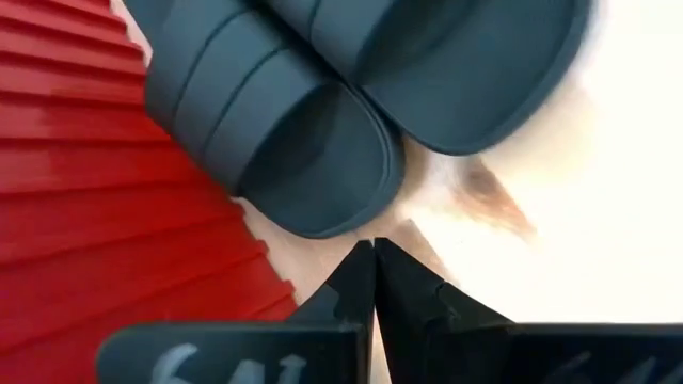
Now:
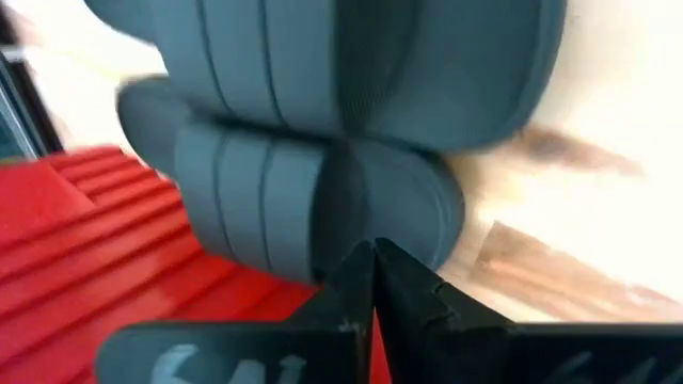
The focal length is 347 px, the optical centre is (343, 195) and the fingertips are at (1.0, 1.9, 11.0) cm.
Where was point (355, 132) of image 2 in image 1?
[354, 82]
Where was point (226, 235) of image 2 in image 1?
[179, 101]
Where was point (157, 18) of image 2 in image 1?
out of view
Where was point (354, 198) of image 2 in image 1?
[314, 138]
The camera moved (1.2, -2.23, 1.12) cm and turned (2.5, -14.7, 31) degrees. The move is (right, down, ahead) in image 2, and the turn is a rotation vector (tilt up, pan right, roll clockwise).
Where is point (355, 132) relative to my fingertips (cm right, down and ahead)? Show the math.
In image 1: (354, 82)
Lens distortion: small
With the camera's turn undone = (354, 82) rotated by (-2.5, 14.7, -31) degrees = (383, 83)
Shift in y = 83 - 132 = -49 px
Pixels from centre = 83 - 195 = -112 px
Depth = (focal length × move down - pixels from centre × move ahead) / shift = (347 × (-2.23) - (-112) × 1.12) / (-49) = (-773.81 - (-125.44)) / (-49) = -648.37 / (-49) = 13.2 cm
Right of the camera = (x - centre x) × depth / focal length = (355 - 343) × 13.2 / 347 = 0.5 cm
Down from the camera = (y - centre y) × depth / focal length = (132 - 195) × 13.2 / 347 = -2.4 cm
From the fingertips = (right, down, depth) - fingertips = (0.5, -2.4, 13.2) - (1.0, 1.9, 11.0) = (-0.5, -4.3, 2.2) cm
If I closed now, would that point be between the fingertips? no
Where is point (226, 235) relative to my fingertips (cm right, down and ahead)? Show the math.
In image 1: (179, 101)
Lens distortion: small
With the camera's turn undone = (179, 101) rotated by (-2.5, 14.7, -31) degrees = (257, 190)
Shift in y = 190 - 235 = -45 px
Pixels from centre = 190 - 195 = -5 px
Depth = (focal length × move down - pixels from centre × move ahead) / shift = (347 × (-2.23) - (-5) × 1.12) / (-45) = (-773.81 - (-5.6)) / (-45) = -768.21 / (-45) = 17.1 cm
Right of the camera = (x - centre x) × depth / focal length = (226 - 343) × 17.1 / 347 = -5.8 cm
Down from the camera = (y - centre y) × depth / focal length = (235 - 195) × 17.1 / 347 = 2.0 cm
From the fingertips = (right, down, depth) - fingertips = (-5.8, 2.0, 17.1) - (1.0, 1.9, 11.0) = (-6.8, 0.1, 6.1) cm
If I closed now, would that point be between the fingertips? no
